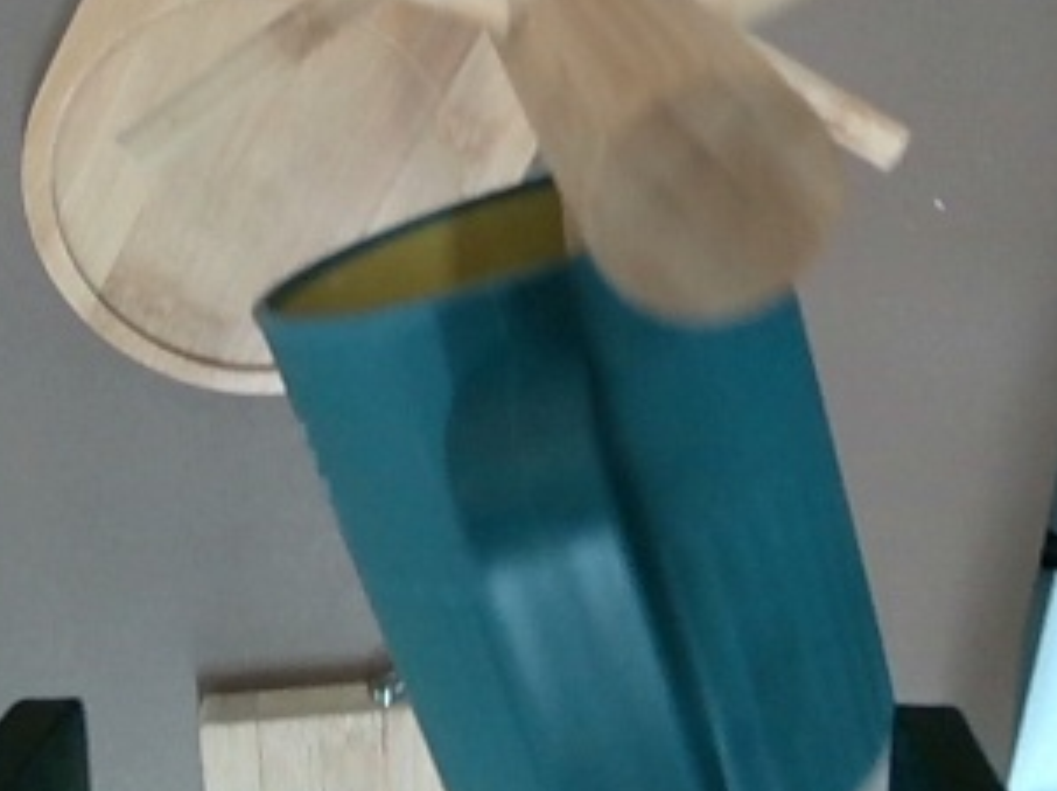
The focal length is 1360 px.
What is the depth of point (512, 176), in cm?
41.9
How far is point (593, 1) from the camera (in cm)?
14.6
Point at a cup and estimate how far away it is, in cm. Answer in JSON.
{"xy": [589, 502], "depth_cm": 15.0}
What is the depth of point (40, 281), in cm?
41.6
